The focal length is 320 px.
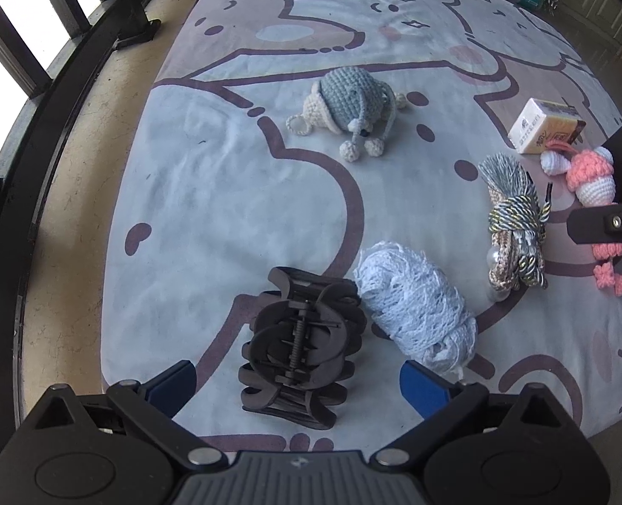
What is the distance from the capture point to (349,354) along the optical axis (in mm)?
171

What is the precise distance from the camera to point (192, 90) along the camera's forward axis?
0.899 feet

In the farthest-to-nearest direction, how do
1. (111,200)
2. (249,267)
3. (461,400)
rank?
(111,200)
(249,267)
(461,400)

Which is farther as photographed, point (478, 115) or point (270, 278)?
point (478, 115)

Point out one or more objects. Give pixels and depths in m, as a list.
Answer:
- grey crochet mouse [351, 103]: 0.204 m

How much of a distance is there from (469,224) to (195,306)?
20.1 cm

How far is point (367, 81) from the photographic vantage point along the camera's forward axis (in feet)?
0.656

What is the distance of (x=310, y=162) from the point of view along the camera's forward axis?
23.1 centimetres

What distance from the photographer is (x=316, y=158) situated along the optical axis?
23.2cm

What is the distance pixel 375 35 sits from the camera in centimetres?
29.8

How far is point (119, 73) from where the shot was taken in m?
0.380

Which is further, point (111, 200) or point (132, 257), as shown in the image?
point (111, 200)

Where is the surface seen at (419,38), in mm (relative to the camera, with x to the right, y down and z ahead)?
(130, -260, 301)

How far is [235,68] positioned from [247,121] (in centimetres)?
9.0

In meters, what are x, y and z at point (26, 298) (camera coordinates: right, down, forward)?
(-0.321, 0.040, 0.249)

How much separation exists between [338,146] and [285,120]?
0.052m

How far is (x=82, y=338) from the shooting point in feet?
0.780

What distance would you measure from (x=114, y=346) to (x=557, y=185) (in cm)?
40.5
